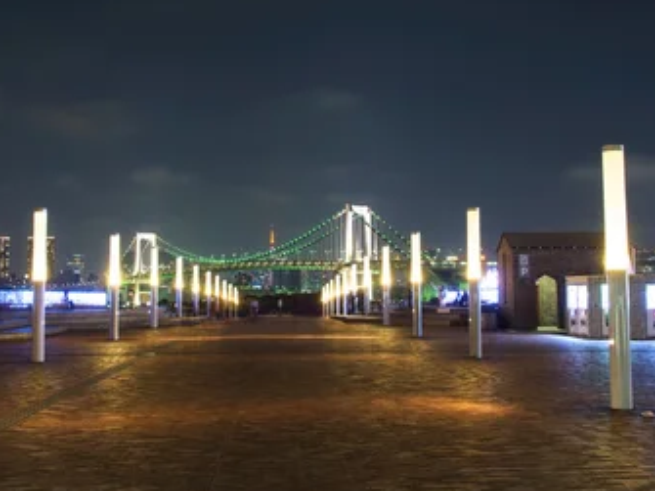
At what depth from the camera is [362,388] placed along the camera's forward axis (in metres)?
13.1

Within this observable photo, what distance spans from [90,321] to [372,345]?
2118 centimetres

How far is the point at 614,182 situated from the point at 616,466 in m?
4.64

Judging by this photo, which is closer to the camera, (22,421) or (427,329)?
(22,421)

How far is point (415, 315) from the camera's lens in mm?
29492

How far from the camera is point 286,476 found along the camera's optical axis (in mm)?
6760

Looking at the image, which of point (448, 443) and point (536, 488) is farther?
point (448, 443)

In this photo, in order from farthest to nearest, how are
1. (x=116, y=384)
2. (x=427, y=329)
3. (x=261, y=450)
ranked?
(x=427, y=329), (x=116, y=384), (x=261, y=450)

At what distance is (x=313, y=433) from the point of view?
347 inches

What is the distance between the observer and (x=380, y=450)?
307 inches

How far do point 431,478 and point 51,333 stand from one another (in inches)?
1154

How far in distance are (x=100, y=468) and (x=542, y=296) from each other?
29.5 metres

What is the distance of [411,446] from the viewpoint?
8.01m

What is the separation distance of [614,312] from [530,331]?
933 inches

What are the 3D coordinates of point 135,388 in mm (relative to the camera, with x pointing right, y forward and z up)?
(-2874, 13360, -2143)

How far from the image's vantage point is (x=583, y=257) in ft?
112

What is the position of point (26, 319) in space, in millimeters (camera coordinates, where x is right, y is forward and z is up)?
(-14032, 41573, -3469)

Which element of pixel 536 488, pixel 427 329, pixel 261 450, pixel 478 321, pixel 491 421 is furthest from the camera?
pixel 427 329

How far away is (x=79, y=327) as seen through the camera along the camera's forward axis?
39.6 meters

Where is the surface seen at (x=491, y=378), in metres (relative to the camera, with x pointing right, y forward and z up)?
(2.67, 14.45, -2.16)

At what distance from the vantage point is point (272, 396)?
12.1 m

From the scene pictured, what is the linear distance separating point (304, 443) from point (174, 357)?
43.2 feet

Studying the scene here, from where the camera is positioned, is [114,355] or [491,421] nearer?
[491,421]
